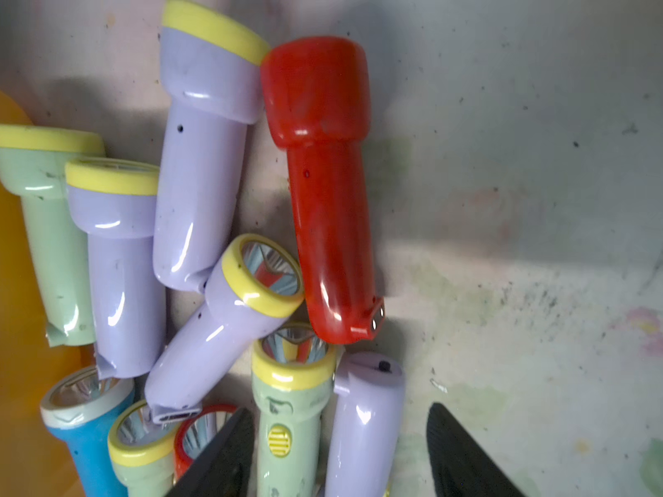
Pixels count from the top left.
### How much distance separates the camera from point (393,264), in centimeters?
15.9 cm from the camera.

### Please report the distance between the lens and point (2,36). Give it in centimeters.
About 18.4 cm.

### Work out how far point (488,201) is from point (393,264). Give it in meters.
Estimated: 0.057 m.

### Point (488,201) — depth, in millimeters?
Somewhere near 144 mm.

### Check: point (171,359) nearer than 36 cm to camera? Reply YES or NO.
YES

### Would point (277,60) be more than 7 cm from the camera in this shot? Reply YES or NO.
YES

